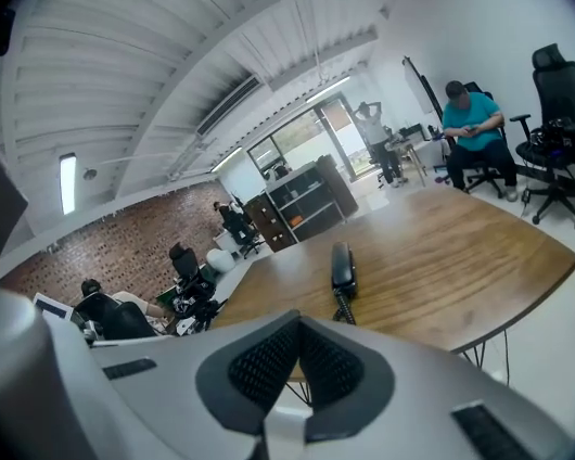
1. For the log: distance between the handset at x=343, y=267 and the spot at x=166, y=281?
3.51 m.
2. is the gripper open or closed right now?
the gripper looks closed, with its black fingers meeting at the tips.
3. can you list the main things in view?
wooden table, phone handset, office chairs, shelves, people, brick wall
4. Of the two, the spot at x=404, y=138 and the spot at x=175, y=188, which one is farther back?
The spot at x=175, y=188.
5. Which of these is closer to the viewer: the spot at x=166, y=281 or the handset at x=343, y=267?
The handset at x=343, y=267.
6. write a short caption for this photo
a gripper points at a black phone handset on a wooden table in a busy office.
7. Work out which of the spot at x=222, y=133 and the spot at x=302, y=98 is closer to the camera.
The spot at x=222, y=133.
